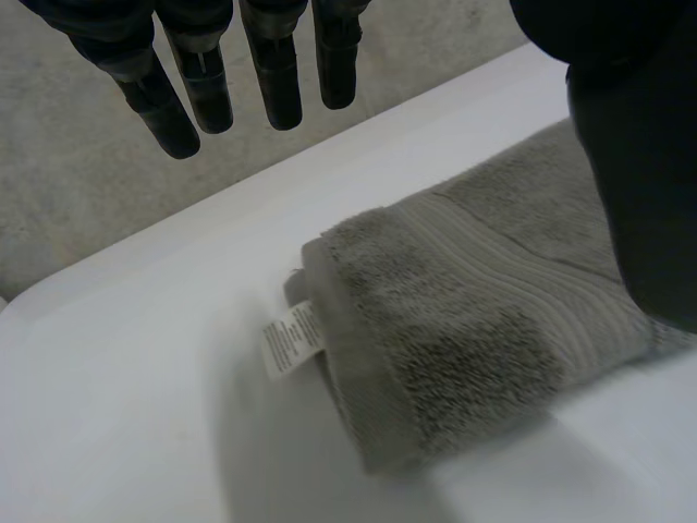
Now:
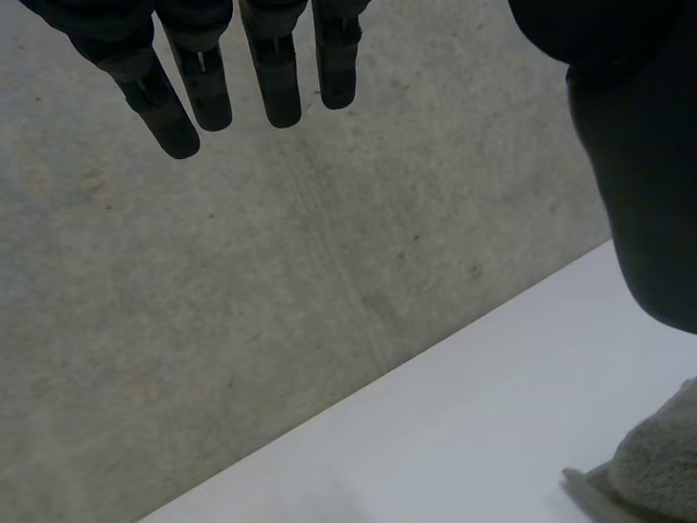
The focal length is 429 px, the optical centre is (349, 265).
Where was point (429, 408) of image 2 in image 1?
[417, 126]
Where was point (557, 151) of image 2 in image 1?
out of view
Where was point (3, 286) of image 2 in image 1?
out of view
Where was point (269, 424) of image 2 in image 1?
[258, 154]
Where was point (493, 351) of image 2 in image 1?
[484, 86]
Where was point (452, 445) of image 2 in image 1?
[439, 140]
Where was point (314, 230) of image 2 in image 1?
out of view
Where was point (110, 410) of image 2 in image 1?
[97, 121]
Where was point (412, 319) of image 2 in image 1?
[403, 62]
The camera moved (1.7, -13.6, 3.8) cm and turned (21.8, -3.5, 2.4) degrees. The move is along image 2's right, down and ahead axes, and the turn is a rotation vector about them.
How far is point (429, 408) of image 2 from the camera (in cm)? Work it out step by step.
Same point in image 1: (417, 126)
Lens distortion: small
Corrected for the turn = (417, 126) rotated by (-21.8, 3.5, -2.4) degrees = (438, 290)
Disparity in y = 290 − 408 = -118 px
Pixels from centre = 290 − 265 = 25 px
Depth = (focal length × move down − pixels from centre × move ahead) / disparity = (429 × (-13.6) − 25 × 3.8) / (-118) = (-5834.4 − 95) / (-118) = -5929.4 / (-118) = 50.2 cm
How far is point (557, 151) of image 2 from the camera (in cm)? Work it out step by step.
Same point in image 1: out of view, so can't triangulate
Depth by eye ≈ 77.1 cm
